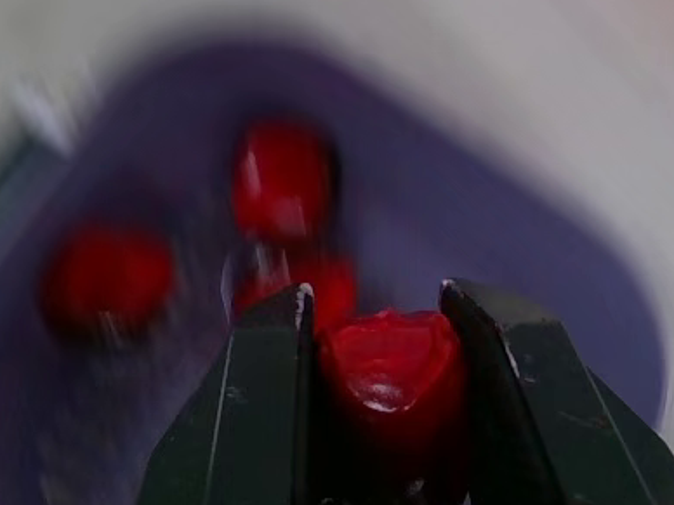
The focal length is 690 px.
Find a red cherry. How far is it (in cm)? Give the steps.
Location: (285, 162)
Opposite edges: (233, 182), (332, 182)
Span in the image = 332 - 233 = 99 px
True span: about 3.1 cm
Depth = focal length * true span / span in the image = 690 * 3.1 / 99 = 21.6 cm
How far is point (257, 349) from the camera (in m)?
0.074
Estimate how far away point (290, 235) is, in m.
0.203
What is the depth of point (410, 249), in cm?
22.1
